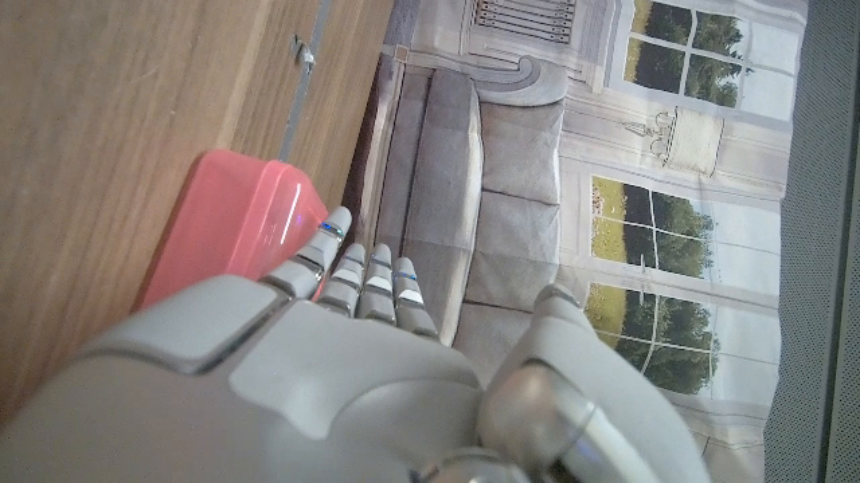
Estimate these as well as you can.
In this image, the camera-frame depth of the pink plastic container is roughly 5.9 inches.
